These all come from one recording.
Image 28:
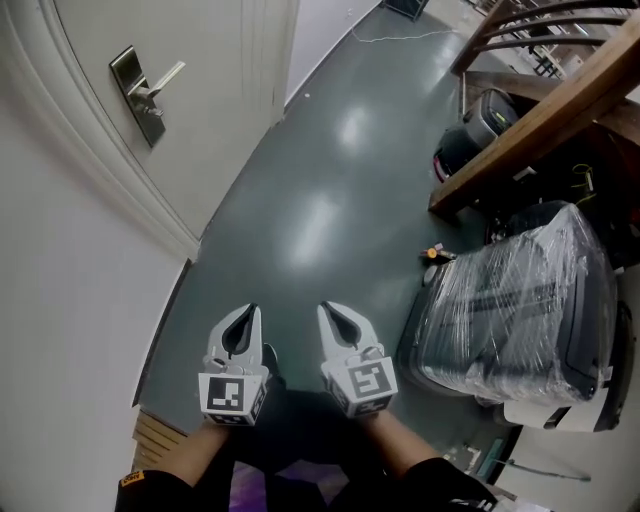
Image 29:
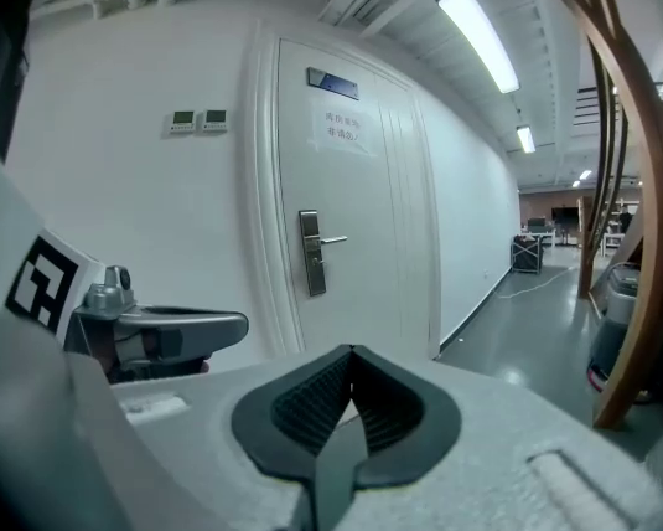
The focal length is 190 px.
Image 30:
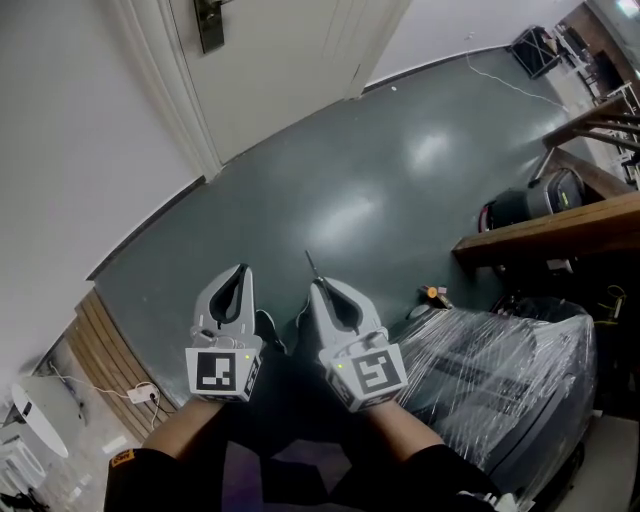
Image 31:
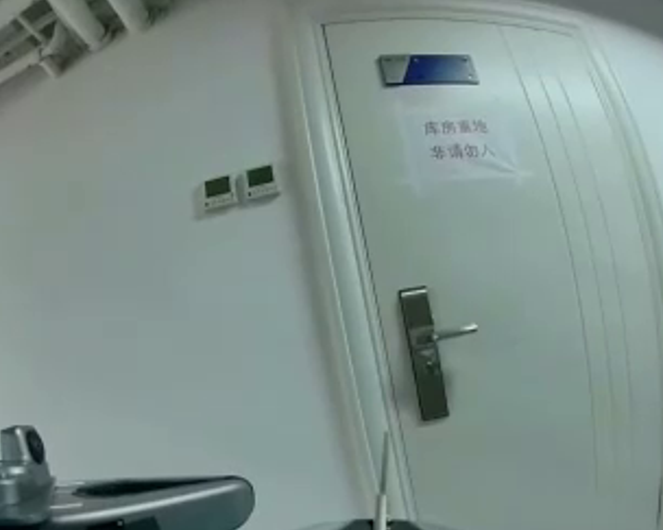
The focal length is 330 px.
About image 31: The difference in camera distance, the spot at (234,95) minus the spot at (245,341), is 14 cm.
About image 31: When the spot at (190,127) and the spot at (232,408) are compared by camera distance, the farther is the spot at (190,127).
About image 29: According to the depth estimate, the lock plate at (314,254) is 70 cm from the camera.
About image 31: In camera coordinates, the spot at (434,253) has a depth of 78 cm.
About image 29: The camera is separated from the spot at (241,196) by 56 cm.
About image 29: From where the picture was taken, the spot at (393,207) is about 88 cm away.
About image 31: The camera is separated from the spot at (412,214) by 81 cm.
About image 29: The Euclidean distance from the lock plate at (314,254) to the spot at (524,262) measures 357 cm.
